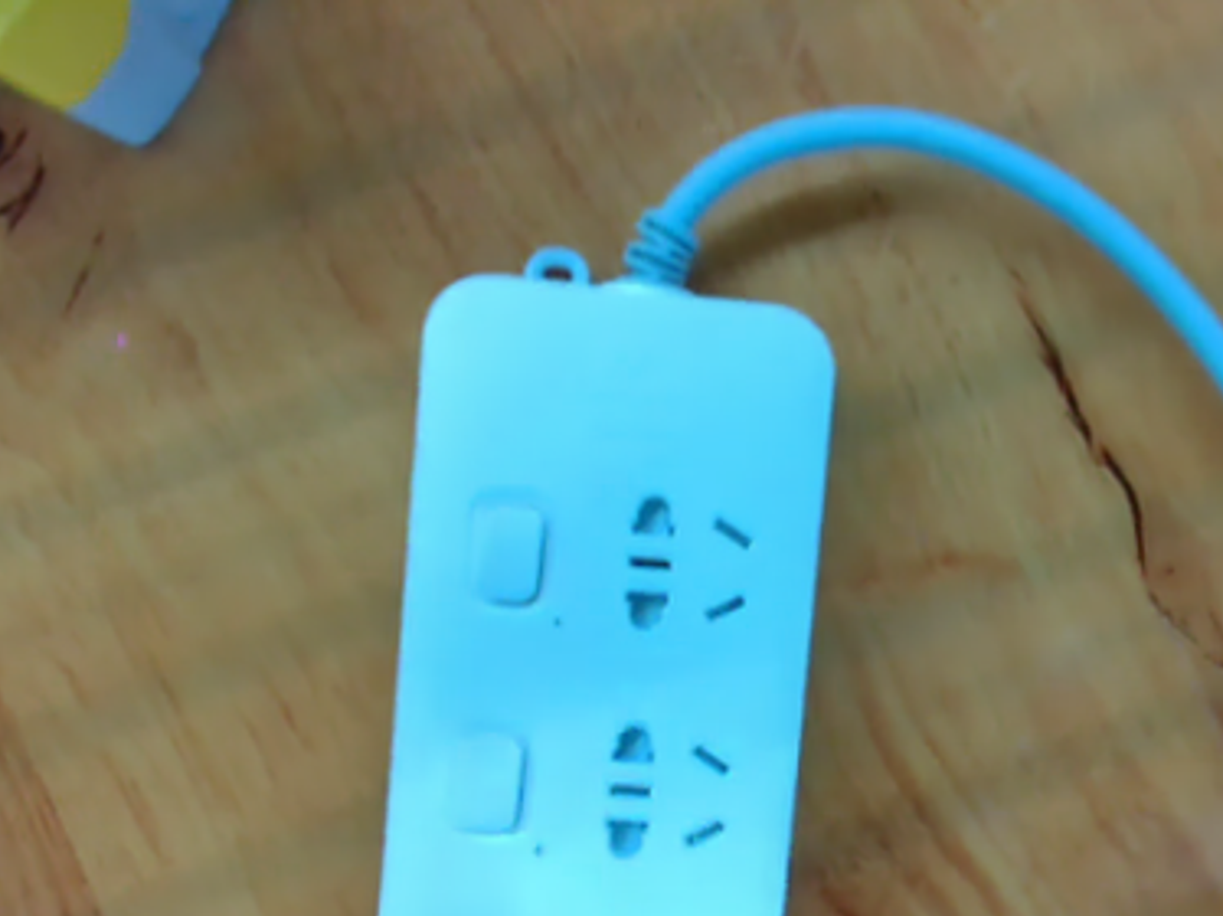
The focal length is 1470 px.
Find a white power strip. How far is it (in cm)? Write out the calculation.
Pixel: (626, 404)
Edge pixels: (403, 638), (804, 670)
Size in the image = sqrt((804 - 403)^2 + (670 - 638)^2) = 402 px
Real size ≈ 7.3 cm
Distance from the camera = focal length * real size / size in the image = 1470 * 7.3 / 402 = 26.7 cm
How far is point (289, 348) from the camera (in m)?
0.289
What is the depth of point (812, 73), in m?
0.290
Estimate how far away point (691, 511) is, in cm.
26.7
